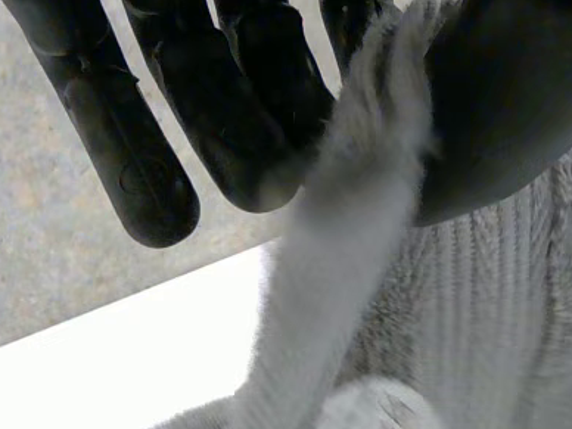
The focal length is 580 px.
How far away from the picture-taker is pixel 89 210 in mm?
652

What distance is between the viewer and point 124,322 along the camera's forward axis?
60.0 cm

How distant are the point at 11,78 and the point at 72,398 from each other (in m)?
0.33

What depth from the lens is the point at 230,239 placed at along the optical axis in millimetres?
723

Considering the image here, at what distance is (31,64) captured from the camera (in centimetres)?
61.1

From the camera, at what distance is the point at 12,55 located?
603mm

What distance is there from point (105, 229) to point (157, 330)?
16.2 cm

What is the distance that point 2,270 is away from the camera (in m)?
0.62

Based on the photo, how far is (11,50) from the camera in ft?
1.98

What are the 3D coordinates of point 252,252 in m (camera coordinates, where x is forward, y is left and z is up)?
(0.715, 0.039, -0.048)

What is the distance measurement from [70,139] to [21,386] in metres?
0.26

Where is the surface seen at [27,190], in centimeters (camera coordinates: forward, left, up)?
(62.4, 26.8, 2.4)

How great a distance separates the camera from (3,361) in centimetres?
58.4
